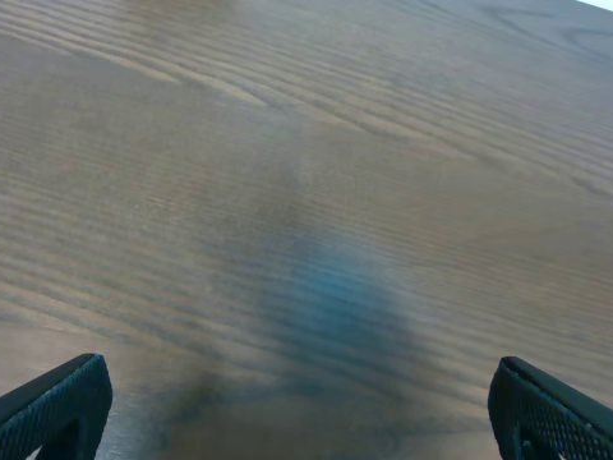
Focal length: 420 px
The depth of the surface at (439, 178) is 290 millimetres.
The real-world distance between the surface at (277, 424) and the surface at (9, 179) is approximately 190 millimetres.
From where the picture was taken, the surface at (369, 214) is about 259 millimetres away.
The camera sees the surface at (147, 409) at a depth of 173 millimetres.
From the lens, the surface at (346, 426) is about 187 millimetres away.
